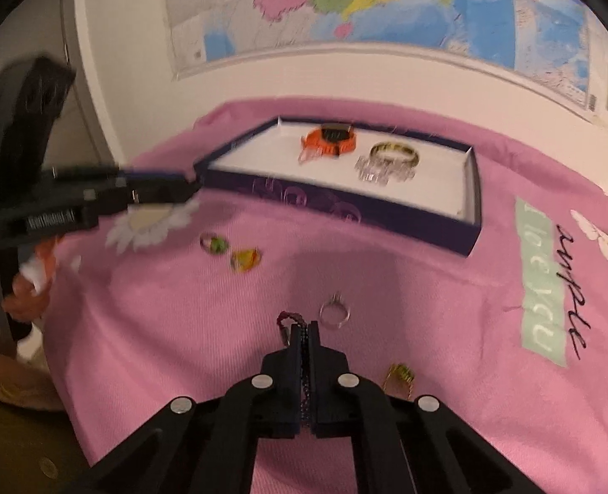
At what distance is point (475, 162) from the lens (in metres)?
0.23

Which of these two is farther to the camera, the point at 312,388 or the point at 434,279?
the point at 434,279

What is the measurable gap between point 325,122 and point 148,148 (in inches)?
35.73

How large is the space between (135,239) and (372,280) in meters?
0.24

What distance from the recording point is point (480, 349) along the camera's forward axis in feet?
0.40

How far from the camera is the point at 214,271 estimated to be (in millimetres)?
190

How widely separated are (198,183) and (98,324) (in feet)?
0.47

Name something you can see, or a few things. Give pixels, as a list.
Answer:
- beaded cord (290, 318)
- silver ring (335, 312)

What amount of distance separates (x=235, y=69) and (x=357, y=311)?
1.911 feet

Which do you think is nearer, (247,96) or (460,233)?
(460,233)

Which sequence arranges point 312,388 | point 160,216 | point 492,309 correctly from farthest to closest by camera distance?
point 160,216 → point 492,309 → point 312,388

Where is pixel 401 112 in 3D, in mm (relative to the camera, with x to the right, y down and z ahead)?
(156, -222, 358)

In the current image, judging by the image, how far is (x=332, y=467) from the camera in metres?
0.09

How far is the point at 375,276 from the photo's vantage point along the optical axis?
0.562ft

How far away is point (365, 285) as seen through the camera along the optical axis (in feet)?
0.55

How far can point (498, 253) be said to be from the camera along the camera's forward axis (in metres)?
0.17

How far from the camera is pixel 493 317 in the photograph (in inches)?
5.26

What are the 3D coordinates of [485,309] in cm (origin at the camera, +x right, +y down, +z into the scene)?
(12.3, 4.0, 13.9)
